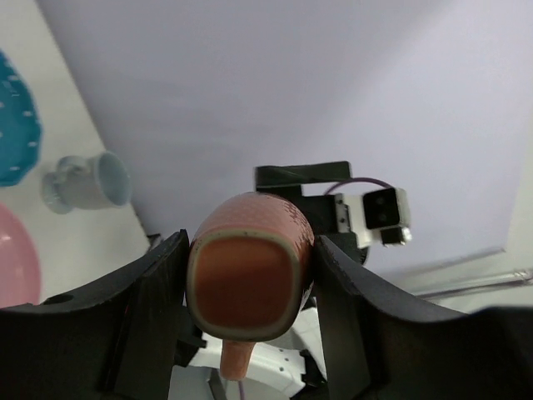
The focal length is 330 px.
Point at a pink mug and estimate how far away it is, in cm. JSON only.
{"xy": [248, 279], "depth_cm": 12.0}
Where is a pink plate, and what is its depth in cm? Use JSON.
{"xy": [19, 258], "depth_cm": 38.5}
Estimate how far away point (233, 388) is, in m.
0.99
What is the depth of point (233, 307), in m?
0.12
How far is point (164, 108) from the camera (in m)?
0.64
